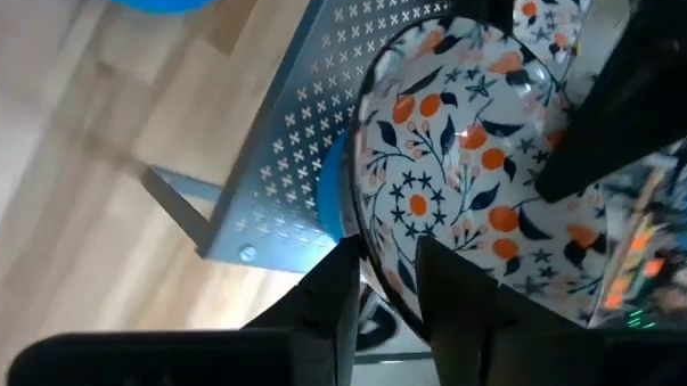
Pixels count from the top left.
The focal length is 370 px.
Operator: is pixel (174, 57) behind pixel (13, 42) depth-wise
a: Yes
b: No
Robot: a
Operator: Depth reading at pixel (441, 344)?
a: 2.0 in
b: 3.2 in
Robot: b
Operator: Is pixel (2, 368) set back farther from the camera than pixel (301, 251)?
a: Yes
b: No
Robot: a
